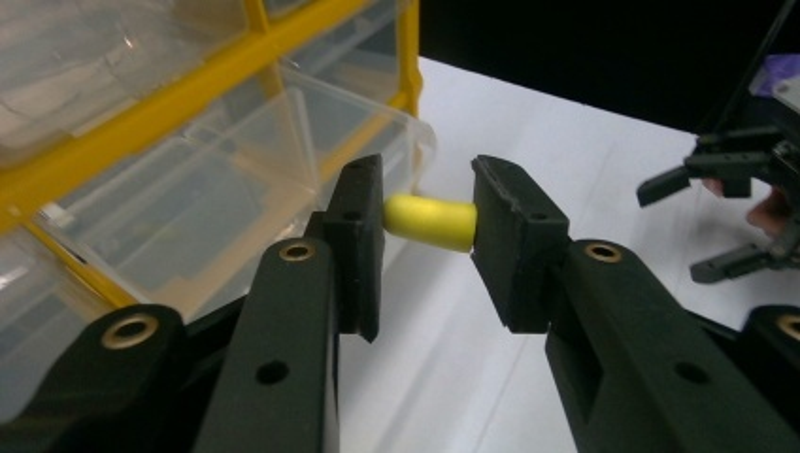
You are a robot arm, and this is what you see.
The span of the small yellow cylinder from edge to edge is 1.1 cm.
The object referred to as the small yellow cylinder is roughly 2.1 cm long.
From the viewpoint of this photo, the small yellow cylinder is 9.6 cm away.
